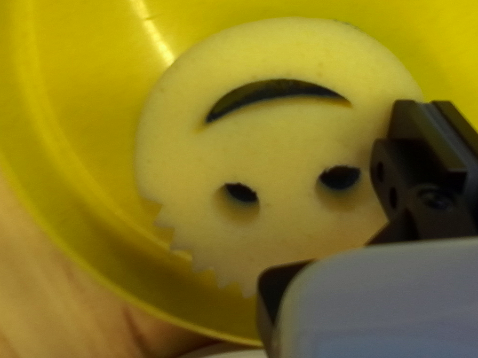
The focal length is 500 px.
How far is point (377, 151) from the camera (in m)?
0.145
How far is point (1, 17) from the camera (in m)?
0.204
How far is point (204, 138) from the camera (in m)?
0.167
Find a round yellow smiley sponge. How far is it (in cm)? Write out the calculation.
Position in the image: (266, 117)
Edge pixels: (153, 200), (415, 81)
Span in the image = √((415 − 153)² + (200 − 81)²) = 288 px
Real span ≈ 9.5 cm
Distance from the camera = focal length × real span ÷ span in the image = 500 × 9.5 ÷ 288 = 16.5 cm
